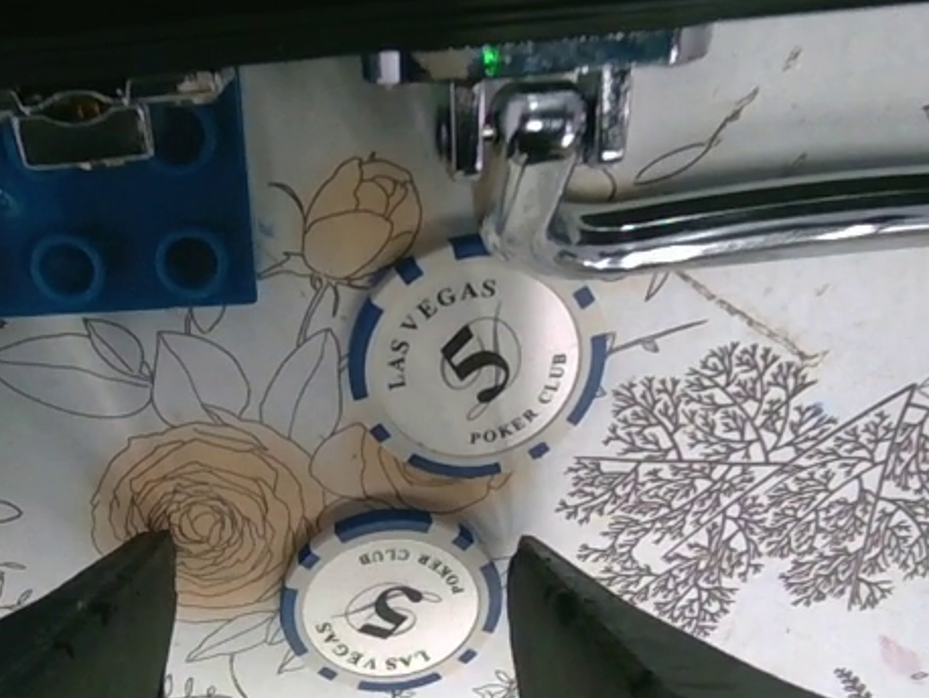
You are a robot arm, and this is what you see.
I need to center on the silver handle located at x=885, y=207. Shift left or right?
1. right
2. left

1

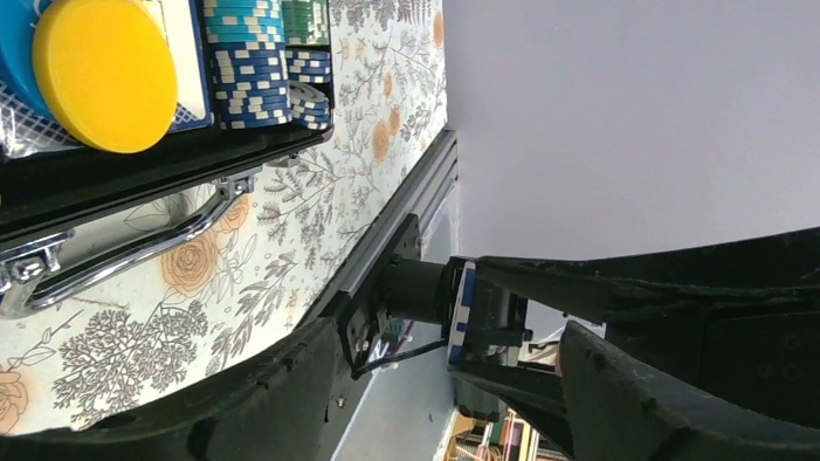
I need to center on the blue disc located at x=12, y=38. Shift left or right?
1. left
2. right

1

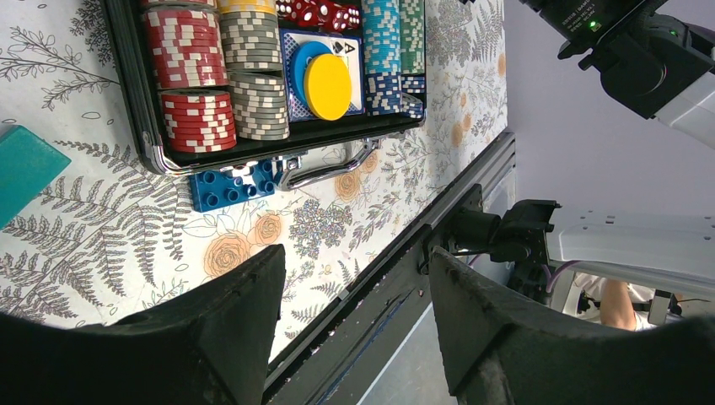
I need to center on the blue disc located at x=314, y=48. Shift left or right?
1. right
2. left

2

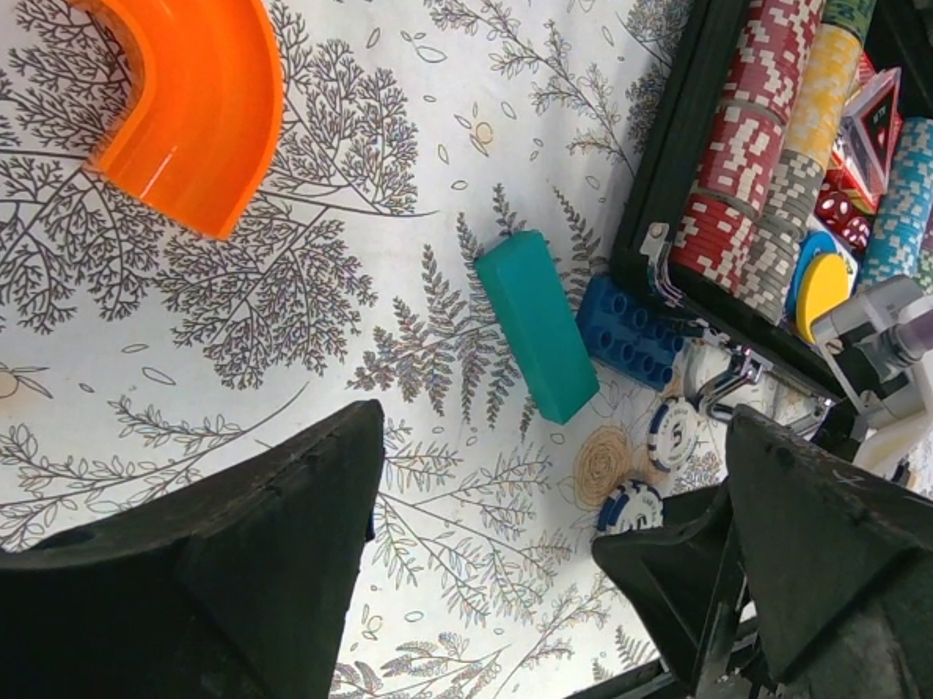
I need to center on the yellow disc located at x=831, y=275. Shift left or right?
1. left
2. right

2

